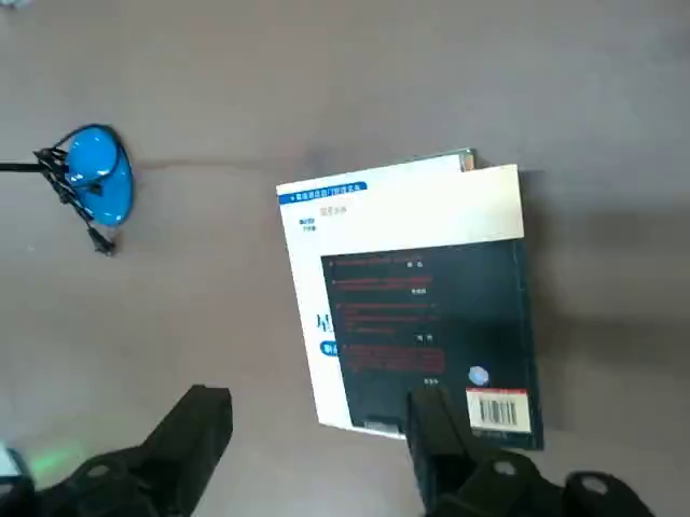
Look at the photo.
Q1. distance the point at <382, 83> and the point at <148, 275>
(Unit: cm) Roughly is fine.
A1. 43 centimeters or so.

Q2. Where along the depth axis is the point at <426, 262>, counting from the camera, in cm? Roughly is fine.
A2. Roughly 31 centimeters.

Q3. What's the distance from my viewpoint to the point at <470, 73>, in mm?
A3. That's 321 millimeters.

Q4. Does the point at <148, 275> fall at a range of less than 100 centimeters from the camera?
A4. Yes.

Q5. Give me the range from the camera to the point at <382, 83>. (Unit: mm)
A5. Maybe 358 millimeters.

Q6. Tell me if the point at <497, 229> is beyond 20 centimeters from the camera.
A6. Yes.

